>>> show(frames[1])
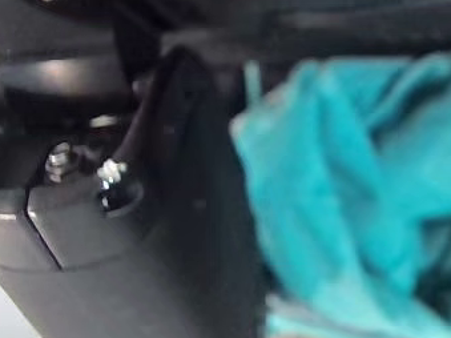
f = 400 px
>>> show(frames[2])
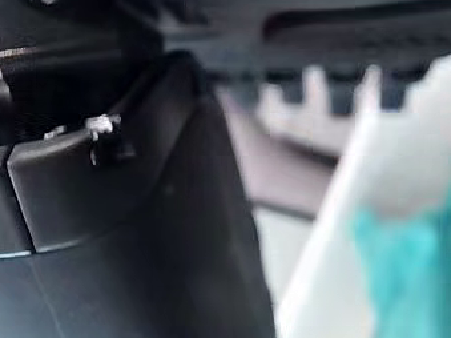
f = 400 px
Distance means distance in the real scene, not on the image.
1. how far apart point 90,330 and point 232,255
2.5 cm
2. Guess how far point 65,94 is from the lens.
6.4 cm
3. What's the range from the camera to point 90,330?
6.5 cm
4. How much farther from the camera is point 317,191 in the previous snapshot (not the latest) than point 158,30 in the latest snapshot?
2.1 cm
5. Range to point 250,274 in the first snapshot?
8.2 cm
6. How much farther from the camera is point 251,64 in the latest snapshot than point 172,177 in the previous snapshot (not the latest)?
2.5 cm
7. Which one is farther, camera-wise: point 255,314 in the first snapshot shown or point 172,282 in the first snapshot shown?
Point 255,314 in the first snapshot shown
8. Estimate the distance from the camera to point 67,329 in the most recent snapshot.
6.6 cm
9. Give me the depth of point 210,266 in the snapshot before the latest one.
6.9 cm
